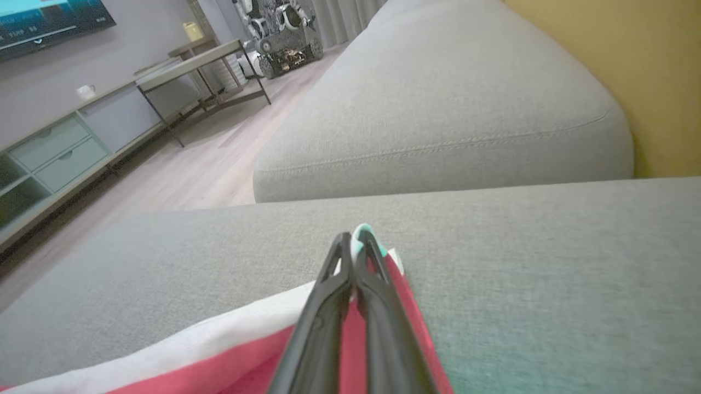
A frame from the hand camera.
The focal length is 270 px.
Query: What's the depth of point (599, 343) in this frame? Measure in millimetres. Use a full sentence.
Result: Seen from the camera, point (599, 343) lies at a depth of 103 mm.
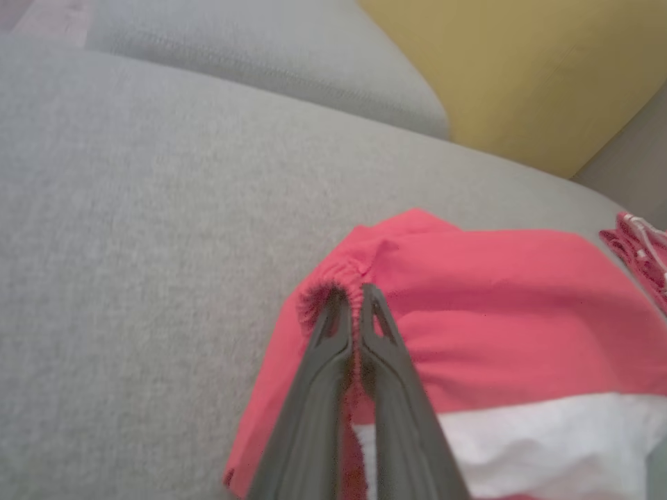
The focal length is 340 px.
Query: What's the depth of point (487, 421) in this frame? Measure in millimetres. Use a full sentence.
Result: Seen from the camera, point (487, 421) lies at a depth of 88 mm.
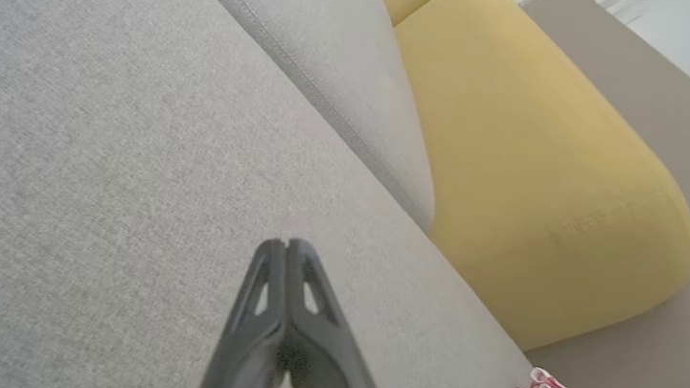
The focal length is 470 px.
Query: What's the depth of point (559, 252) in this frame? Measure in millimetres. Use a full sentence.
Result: Seen from the camera, point (559, 252) lies at a depth of 787 mm.
